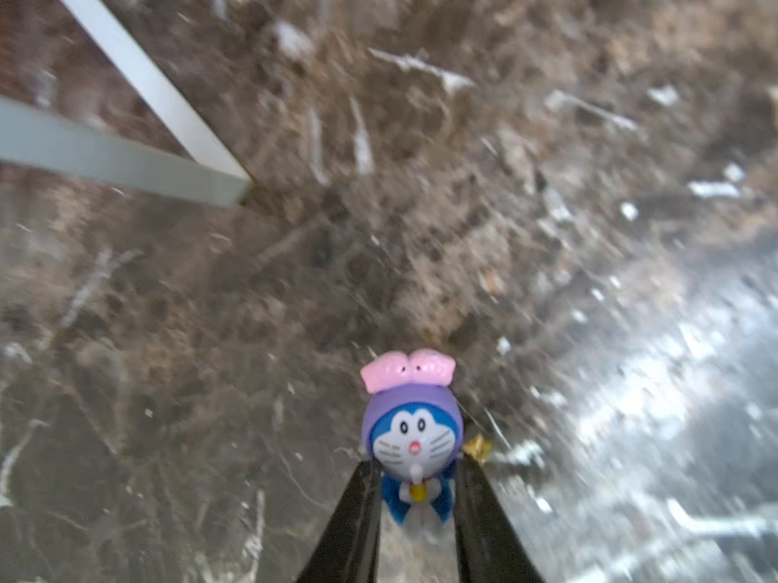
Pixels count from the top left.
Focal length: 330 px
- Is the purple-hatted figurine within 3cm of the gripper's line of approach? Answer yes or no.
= yes
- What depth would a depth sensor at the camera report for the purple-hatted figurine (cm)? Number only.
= 8.7
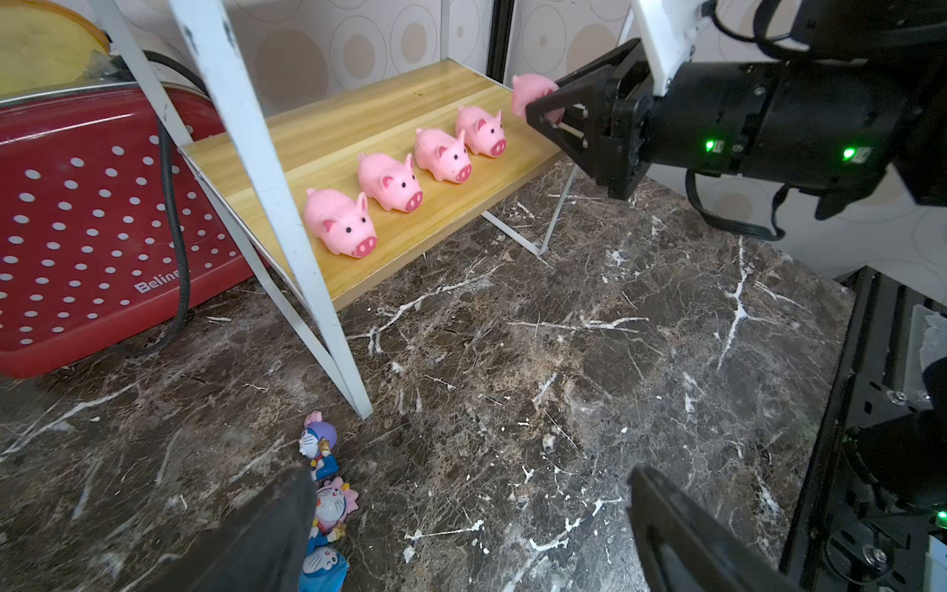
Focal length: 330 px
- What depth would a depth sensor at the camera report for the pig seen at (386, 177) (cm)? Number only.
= 21.5
